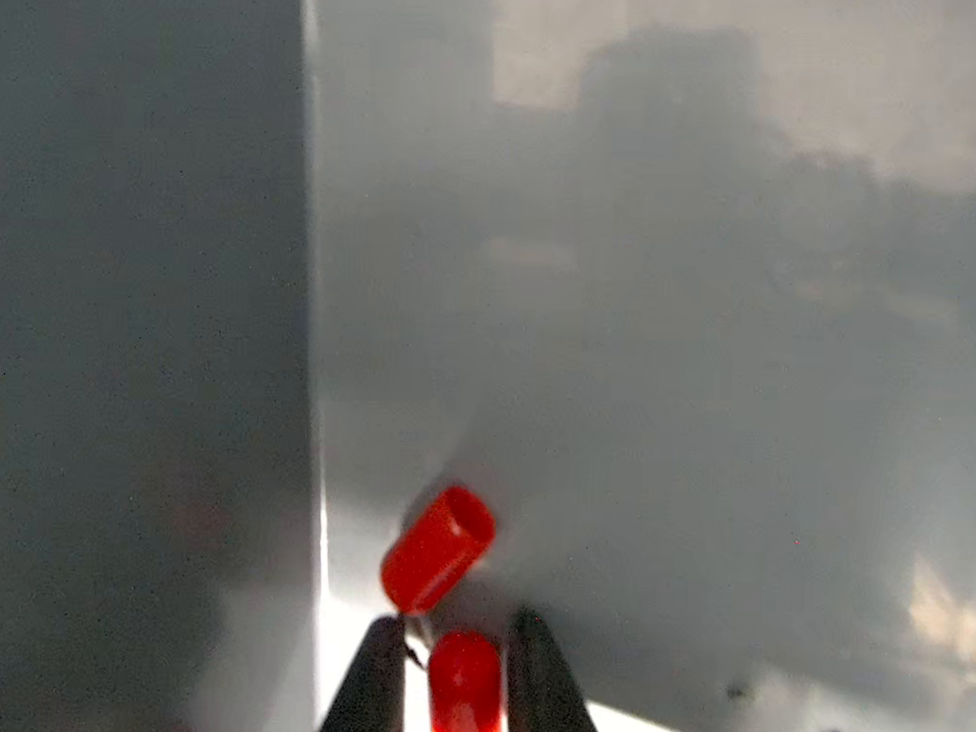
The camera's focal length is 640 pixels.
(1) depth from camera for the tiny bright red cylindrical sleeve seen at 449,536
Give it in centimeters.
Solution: Roughly 9.1 cm from the viewpoint.
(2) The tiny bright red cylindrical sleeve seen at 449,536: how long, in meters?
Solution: It's 0.020 m long.
